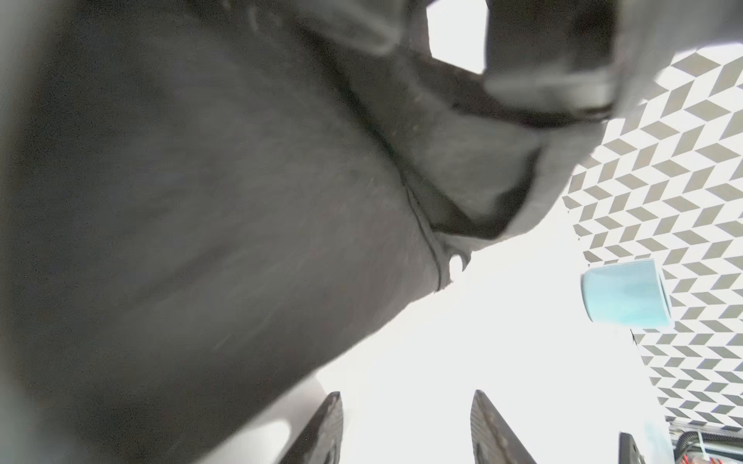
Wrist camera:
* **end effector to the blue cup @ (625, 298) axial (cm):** 18.1
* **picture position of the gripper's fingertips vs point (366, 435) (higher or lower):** higher
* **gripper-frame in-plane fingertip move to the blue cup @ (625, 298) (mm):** right: 286; down: 107
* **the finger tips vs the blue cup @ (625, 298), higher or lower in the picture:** lower
